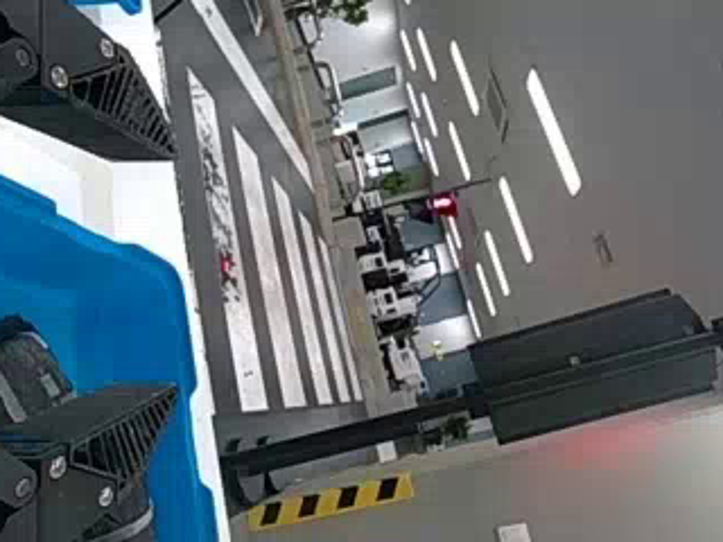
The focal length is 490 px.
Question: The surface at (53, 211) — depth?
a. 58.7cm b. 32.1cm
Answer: b

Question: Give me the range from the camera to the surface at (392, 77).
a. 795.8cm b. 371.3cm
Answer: a

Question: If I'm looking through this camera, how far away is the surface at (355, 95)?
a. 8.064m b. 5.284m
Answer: a

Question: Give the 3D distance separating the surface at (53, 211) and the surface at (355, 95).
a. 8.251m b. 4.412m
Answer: a

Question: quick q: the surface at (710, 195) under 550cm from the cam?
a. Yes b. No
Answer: a

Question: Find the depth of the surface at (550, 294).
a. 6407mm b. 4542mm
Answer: a

